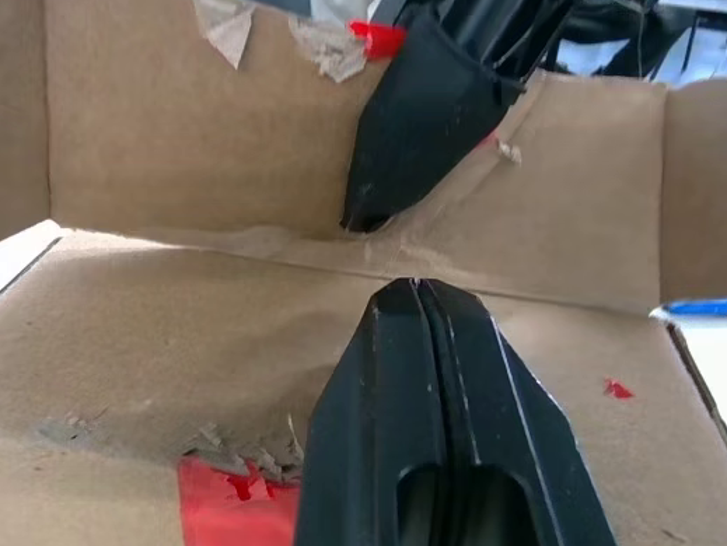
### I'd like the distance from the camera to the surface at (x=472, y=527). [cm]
5.9

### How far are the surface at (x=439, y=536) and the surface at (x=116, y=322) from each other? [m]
0.073

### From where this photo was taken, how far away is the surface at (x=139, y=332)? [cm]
10.3

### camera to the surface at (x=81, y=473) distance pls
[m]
0.082

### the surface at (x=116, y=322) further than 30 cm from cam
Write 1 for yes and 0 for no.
0

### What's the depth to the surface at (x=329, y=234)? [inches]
5.1

